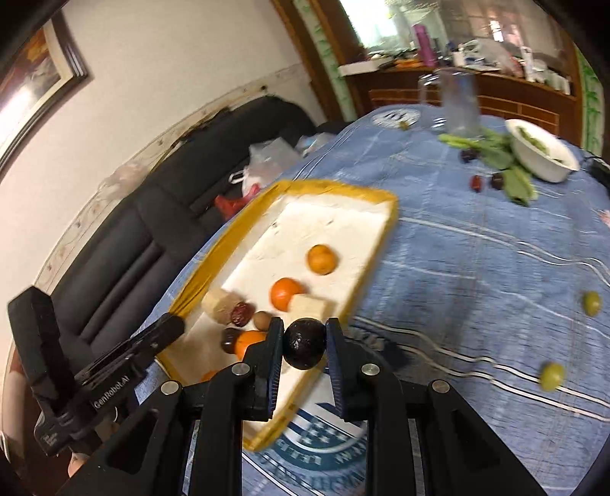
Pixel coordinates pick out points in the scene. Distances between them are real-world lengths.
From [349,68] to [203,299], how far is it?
124.5 cm

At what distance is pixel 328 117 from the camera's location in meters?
1.35

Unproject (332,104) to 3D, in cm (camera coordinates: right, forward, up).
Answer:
(20.9, 129.2, 105.4)

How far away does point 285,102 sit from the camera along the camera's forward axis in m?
1.08

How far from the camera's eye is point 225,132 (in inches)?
37.94

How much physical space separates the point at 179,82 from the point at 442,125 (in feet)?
4.09

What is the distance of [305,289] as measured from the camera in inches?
10.01

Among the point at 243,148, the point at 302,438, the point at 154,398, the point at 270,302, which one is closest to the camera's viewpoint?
the point at 154,398

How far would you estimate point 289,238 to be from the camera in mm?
316

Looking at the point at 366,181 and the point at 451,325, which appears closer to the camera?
the point at 451,325

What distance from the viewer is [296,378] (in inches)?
7.55

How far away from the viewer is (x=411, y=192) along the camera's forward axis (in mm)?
287

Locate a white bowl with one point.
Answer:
[541,157]

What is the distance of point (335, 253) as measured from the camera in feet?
0.89

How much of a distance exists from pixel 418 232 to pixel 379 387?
21.7 centimetres

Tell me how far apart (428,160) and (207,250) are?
400 mm

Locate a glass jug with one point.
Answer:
[458, 105]

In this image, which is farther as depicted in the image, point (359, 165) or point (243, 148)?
point (243, 148)

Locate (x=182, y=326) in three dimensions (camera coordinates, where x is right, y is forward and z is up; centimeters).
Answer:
(-10.4, 18.1, -5.6)
